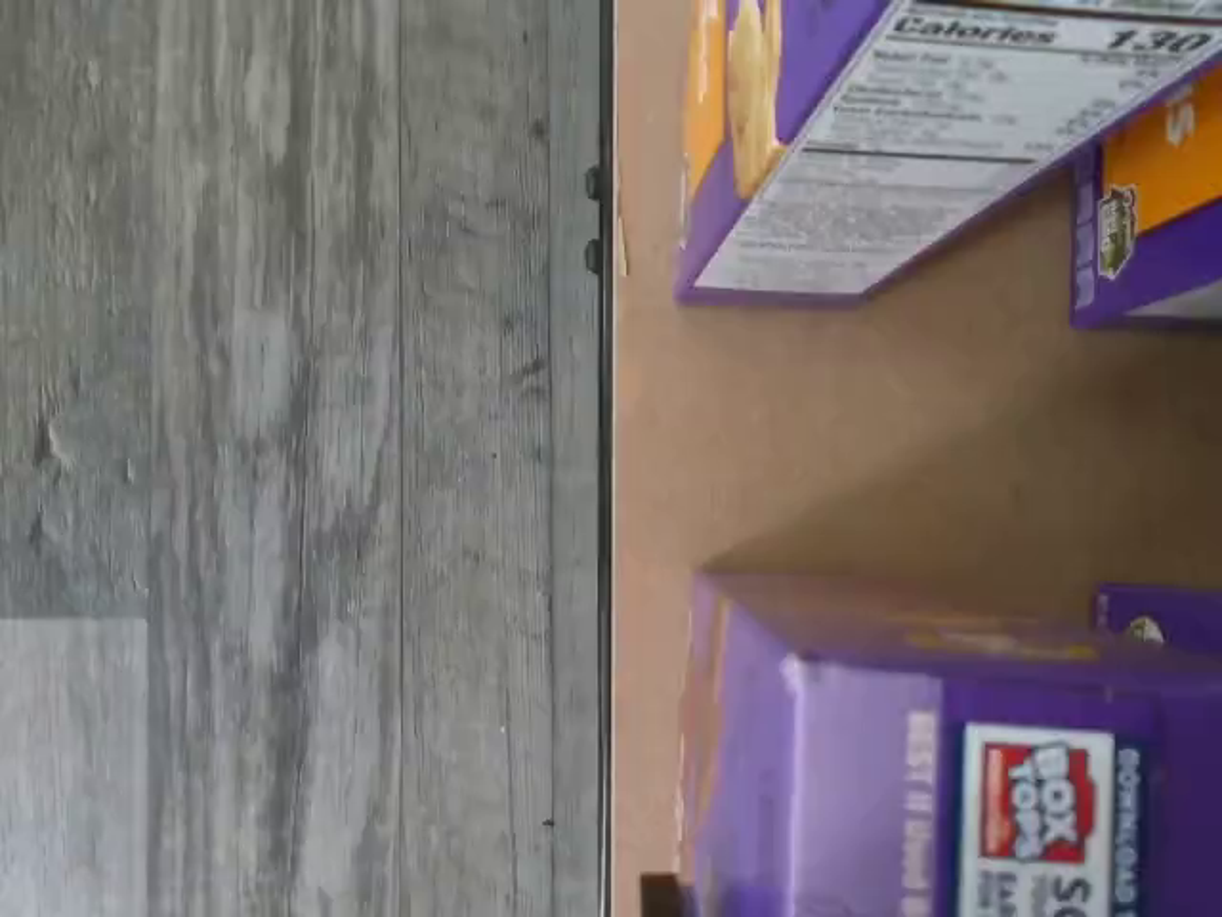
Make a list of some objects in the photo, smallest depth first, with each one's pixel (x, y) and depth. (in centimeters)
1. purple snack box: [829, 146]; 17.2 cm
2. purple snack box: [1177, 618]; 26.8 cm
3. purple snack box: [1148, 205]; 26.9 cm

